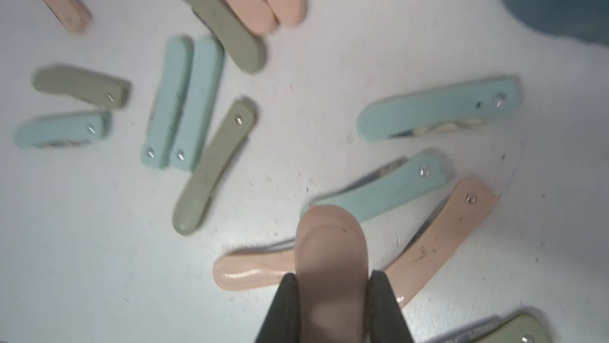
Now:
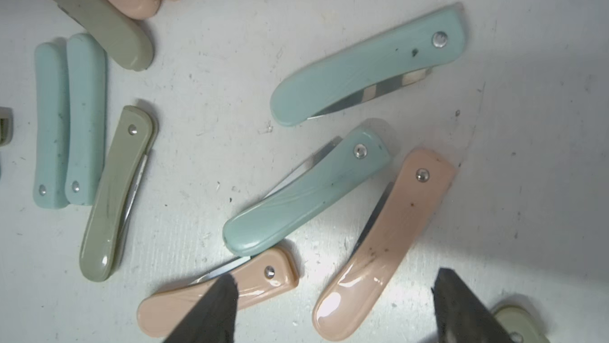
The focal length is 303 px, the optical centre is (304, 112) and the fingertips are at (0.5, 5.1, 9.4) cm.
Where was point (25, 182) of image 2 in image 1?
[132, 143]
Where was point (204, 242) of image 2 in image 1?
[278, 220]
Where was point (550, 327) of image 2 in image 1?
[555, 337]
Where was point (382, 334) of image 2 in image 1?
[417, 320]
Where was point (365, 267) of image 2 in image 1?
[415, 262]
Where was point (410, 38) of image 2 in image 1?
[477, 93]
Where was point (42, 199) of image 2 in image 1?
[148, 159]
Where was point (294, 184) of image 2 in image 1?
[367, 187]
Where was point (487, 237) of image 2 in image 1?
[514, 256]
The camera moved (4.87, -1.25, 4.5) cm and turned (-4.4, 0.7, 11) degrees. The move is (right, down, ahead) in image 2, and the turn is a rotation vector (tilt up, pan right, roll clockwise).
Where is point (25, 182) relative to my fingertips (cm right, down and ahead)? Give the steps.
Same point in image 1: (132, 143)
Lens distortion: small
With the camera's turn undone = (132, 143) rotated by (4.4, -0.7, -11) degrees = (136, 152)
Disparity in x = 136 - 25 = 111 px
Pixels from centre = 136 - 304 = -168 px
Depth = (focal length · move right - pixels from centre · move ahead) / disparity = (303 · 4.87 - (-168) · 4.5) / 111 = (1475.61 - (-756)) / 111 = 2231.61 / 111 = 20.1 cm
Right of the camera ≈ -18.7 cm
Down from the camera ≈ 4.3 cm
From the fingertips = (right, down, depth) - fingertips = (-18.7, 4.3, 20.1) - (0.5, 5.1, 9.4) = (-19.2, -0.8, 10.7) cm
Between the fingers? no
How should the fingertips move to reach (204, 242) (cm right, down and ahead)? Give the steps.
Same point in image 1: (278, 220)
Lens distortion: small
With the camera's turn undone = (278, 220) rotated by (4.4, -0.7, -11) degrees = (293, 198)
Disparity in x = 293 - 204 = 89 px
Pixels from centre = 293 - 304 = -11 px
Depth = (focal length · move right - pixels from centre · move ahead) / disparity = (303 · 4.87 - (-11) · 4.5) / 89 = (1475.61 - (-49.5)) / 89 = 1525.11 / 89 = 17.1 cm
Right of the camera ≈ -5.7 cm
Down from the camera ≈ 6.9 cm
From the fingertips = (right, down, depth) - fingertips = (-5.7, 6.9, 17.1) - (0.5, 5.1, 9.4) = (-6.2, 1.8, 7.7) cm
Between the fingers? no
